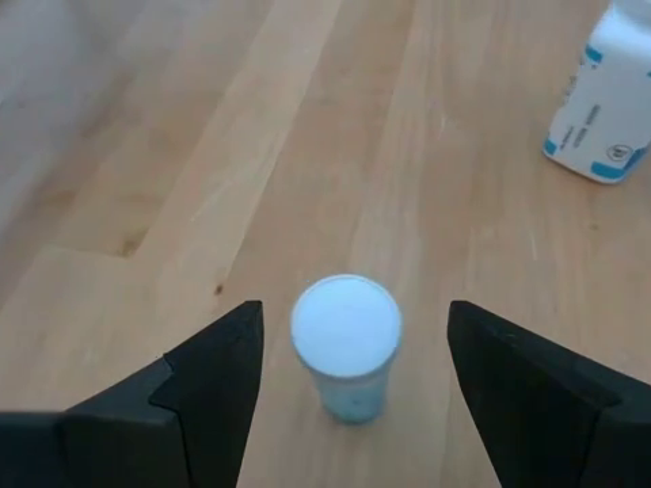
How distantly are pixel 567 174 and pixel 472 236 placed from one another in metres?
0.056

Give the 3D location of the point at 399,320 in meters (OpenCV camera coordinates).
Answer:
(0.017, 0.018, 0.104)

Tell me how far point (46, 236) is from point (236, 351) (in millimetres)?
167

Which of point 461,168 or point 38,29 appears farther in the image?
point 38,29

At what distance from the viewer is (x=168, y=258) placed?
19.0cm

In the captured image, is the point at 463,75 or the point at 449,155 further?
the point at 463,75

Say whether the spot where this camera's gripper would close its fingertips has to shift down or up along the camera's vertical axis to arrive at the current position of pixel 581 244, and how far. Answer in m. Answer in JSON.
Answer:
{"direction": "up", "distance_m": 0.020}

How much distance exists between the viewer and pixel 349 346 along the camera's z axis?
102 mm

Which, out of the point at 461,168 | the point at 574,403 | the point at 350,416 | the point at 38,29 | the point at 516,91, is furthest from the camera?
the point at 38,29

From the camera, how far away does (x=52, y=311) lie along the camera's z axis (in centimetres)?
17.9

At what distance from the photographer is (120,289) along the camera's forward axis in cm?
18.3

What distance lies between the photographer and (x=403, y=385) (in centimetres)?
15.2

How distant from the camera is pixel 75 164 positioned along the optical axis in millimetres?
228

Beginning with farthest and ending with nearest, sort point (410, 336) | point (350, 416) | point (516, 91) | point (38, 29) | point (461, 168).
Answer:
1. point (38, 29)
2. point (516, 91)
3. point (461, 168)
4. point (410, 336)
5. point (350, 416)

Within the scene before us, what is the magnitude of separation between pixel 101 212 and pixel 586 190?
222mm

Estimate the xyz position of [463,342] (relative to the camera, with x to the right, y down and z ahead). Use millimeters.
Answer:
(30, 21, 96)

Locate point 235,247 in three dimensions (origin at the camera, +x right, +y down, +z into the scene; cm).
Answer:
(-3.9, 0.1, 19.0)

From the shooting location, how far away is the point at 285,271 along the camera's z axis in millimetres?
181

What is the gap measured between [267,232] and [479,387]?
4.86 inches

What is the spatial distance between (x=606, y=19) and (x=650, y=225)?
82 millimetres

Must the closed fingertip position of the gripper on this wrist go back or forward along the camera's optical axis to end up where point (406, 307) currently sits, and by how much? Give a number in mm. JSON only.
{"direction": "forward", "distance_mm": 59}

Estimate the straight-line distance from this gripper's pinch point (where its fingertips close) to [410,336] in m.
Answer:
0.059

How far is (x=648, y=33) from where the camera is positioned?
14.6cm

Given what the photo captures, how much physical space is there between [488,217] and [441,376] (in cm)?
7.3

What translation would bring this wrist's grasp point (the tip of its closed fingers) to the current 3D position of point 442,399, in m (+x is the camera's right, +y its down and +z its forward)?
(0.033, 0.032, 0.039)

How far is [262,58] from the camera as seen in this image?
265 mm

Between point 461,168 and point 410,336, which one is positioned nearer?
point 410,336
